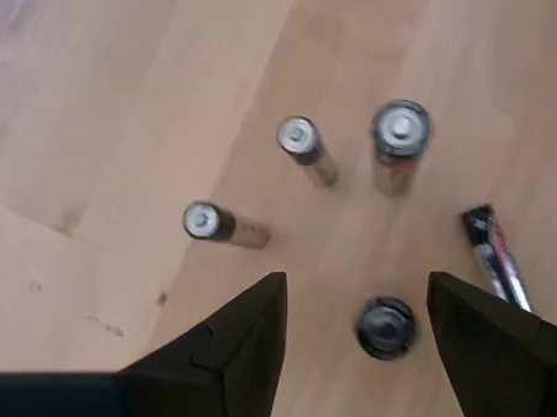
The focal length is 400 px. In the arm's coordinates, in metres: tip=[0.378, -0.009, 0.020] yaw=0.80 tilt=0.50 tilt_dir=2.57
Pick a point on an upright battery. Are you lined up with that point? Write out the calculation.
Upright battery: at (384, 327)
Going straight down, the gripper lands at: (366, 289)
Error right in the picture: about 0.004 m
Error up in the picture: about -0.007 m
Picture right, in the arm's axes = (cos(yaw), sin(yaw)) = (cos(0.80), sin(0.80)) = (0.697, 0.717)
Picture up, in the arm's axes = (-sin(yaw), cos(yaw)) = (-0.717, 0.697)
Move = error right * picture right + error up * picture up = 0.004 * (0.697, 0.717) + (-0.007) * (-0.717, 0.697) = (0.008, -0.002) m
New position = tip + move = (0.378, -0.009) + (0.008, -0.002) = (0.386, -0.011) m
Distance to move = sqrt(0.008^2 + (-0.002)^2) = 0.008 m
Lined up (within 0.02 m)? 0.008 < 0.02, so yes
